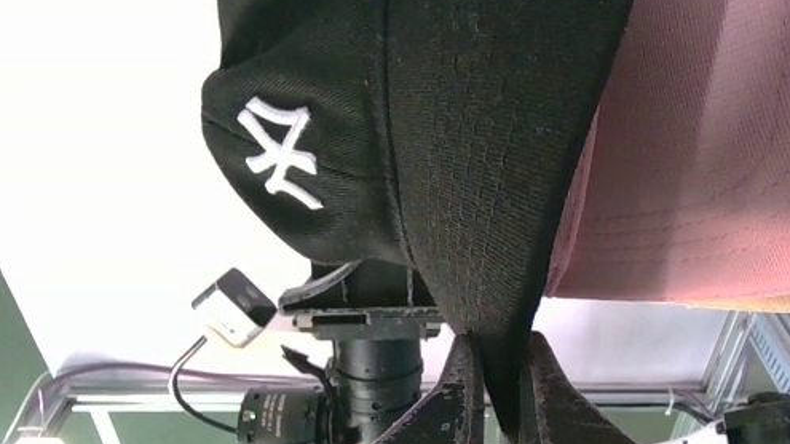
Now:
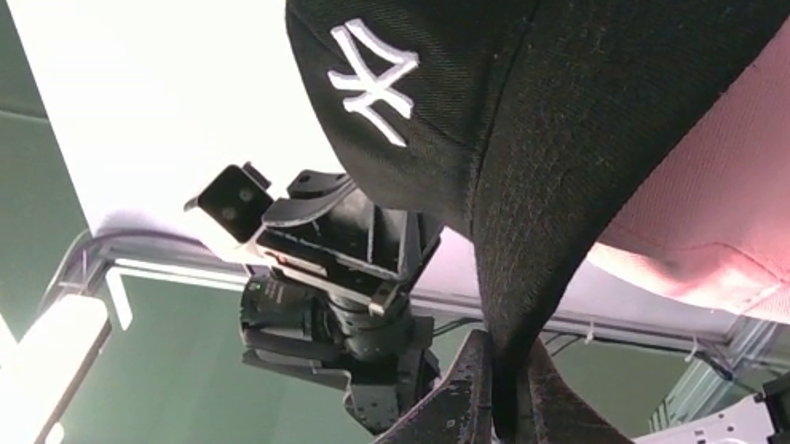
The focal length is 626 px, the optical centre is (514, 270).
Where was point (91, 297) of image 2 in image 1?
[52, 438]
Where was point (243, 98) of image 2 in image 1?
[183, 218]
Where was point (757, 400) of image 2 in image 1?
[718, 431]
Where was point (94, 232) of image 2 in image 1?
[55, 373]
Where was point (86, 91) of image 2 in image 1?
[33, 234]
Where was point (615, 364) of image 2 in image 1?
hidden
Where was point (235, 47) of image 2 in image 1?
[168, 171]
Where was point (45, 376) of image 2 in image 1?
out of view
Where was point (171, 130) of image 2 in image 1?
[119, 259]
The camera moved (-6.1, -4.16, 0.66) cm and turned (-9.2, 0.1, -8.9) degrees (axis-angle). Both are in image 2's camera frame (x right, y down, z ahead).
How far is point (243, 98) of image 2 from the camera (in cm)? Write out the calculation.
Same point in image 1: (183, 218)
Lens distortion: small
With the camera's turn undone = (183, 218) rotated by (9.2, -0.1, 8.9) degrees = (191, 62)
Disparity in x = 191 − 243 = -52 px
Pixels from centre = 191 − 514 = -323 px
Depth = (focal length × move right − pixels from centre × move ahead) ÷ disparity = (626 × (-6.1) − (-323) × 0.66) ÷ (-52) = (-3818.6 − (-213.18)) ÷ (-52) = -3605.42 ÷ (-52) = 69.3 cm
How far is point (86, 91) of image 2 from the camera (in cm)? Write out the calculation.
Same point in image 1: (33, 234)
Lens distortion: small
With the camera's turn undone = (33, 234) rotated by (9.2, -0.1, 8.9) degrees = (35, 54)
Disparity in x = 35 − 86 = -51 px
Pixels from centre = 35 − 514 = -479 px
Depth = (focal length × move right − pixels from centre × move ahead) ÷ disparity = (626 × (-6.1) − (-479) × 0.66) ÷ (-51) = (-3818.6 − (-316.14)) ÷ (-51) = -3502.46 ÷ (-51) = 68.7 cm
